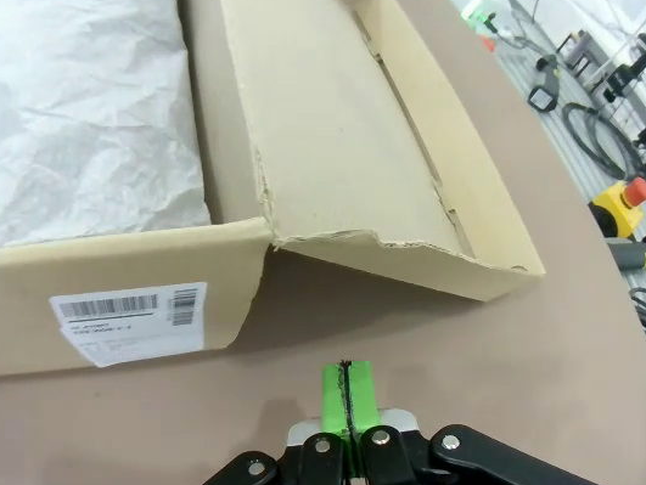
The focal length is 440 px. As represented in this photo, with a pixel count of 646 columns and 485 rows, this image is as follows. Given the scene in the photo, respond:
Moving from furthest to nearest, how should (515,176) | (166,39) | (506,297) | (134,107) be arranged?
1. (515,176)
2. (506,297)
3. (166,39)
4. (134,107)

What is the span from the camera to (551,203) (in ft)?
1.20

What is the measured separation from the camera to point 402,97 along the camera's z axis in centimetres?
36.4

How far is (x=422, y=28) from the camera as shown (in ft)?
1.49

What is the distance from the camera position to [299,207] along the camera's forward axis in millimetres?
139

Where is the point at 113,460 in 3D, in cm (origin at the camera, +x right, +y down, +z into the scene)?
(-9.8, 9.9, 17.0)

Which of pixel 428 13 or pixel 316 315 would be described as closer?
pixel 316 315

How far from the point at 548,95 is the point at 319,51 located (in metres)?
0.60

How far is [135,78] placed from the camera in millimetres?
193

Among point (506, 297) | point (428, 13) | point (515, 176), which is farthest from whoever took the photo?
point (428, 13)

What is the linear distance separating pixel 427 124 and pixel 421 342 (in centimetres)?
17.7

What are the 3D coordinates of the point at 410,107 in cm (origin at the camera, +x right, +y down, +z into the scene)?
(7.2, -11.3, 34.9)

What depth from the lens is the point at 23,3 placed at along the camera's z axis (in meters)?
0.17

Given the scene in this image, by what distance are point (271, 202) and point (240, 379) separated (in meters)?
0.12

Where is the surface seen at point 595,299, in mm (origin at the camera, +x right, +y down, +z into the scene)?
(234, 46, 326)

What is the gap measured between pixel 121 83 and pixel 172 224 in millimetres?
81

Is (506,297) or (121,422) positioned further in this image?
(506,297)

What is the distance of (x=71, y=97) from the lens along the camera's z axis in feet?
0.51

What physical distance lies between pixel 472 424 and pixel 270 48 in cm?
23.3

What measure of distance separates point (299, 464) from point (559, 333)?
0.900 feet

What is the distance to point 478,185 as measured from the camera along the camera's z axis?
0.30 m

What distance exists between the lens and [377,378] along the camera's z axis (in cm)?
23.4

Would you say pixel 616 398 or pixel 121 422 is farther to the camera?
pixel 616 398
